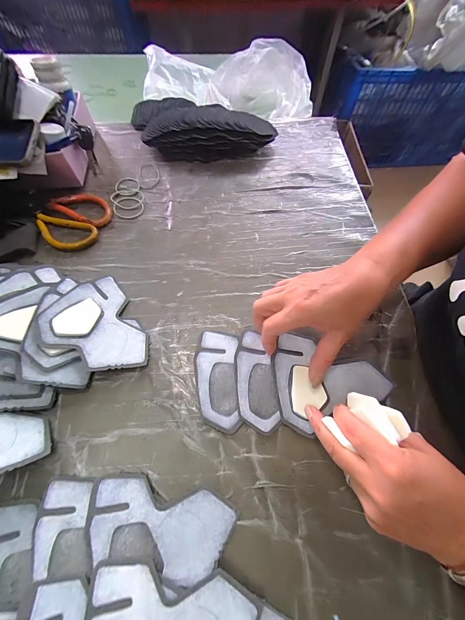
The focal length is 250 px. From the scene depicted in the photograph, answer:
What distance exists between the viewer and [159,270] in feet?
1.179

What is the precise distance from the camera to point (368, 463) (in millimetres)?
197

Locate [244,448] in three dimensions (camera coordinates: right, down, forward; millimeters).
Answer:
(12, 142, 259)

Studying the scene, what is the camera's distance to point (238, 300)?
0.338m

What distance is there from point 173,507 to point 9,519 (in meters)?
0.151

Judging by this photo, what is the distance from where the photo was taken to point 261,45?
56.3 cm

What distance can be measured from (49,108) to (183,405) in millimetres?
466

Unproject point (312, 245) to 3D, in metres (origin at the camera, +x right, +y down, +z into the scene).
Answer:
(0.119, -0.096, 0.376)

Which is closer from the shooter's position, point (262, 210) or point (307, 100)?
point (262, 210)

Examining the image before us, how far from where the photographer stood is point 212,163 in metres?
0.453

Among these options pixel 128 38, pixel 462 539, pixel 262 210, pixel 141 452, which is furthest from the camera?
pixel 128 38

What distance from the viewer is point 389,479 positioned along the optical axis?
0.183 meters

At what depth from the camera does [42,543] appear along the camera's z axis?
0.224 m

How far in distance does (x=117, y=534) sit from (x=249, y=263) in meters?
0.327

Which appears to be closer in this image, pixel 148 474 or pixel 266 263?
pixel 148 474

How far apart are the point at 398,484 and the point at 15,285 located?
1.351 ft

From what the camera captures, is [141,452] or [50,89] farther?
[50,89]

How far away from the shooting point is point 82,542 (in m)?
0.224

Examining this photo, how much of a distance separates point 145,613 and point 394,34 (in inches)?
96.99

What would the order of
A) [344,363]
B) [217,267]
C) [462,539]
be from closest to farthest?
1. [462,539]
2. [344,363]
3. [217,267]

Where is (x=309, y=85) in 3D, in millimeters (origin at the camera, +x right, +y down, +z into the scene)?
(176, -516, 579)

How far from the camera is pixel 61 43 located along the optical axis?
101.5 centimetres

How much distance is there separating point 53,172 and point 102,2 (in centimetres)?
102.9
